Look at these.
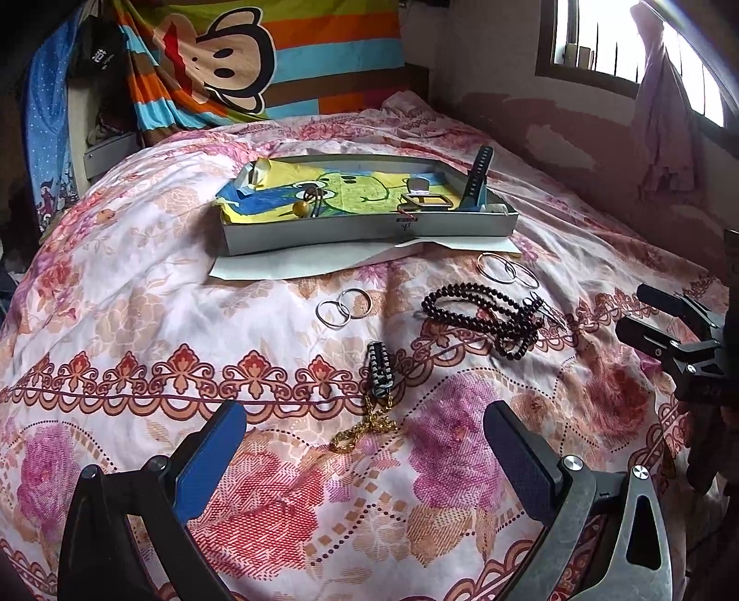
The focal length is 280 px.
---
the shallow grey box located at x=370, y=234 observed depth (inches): 10.9
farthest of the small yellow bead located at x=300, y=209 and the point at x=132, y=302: small yellow bead located at x=300, y=209
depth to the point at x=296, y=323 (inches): 8.5
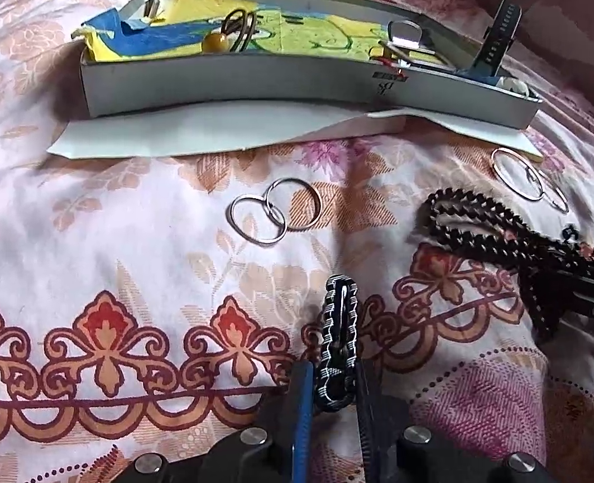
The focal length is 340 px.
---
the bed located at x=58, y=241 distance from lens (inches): 4.3
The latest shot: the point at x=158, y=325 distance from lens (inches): 4.4
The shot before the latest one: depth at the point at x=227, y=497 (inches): 4.3
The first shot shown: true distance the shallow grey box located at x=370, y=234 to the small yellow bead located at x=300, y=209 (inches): 3.3
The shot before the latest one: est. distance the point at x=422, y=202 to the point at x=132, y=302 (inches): 12.5
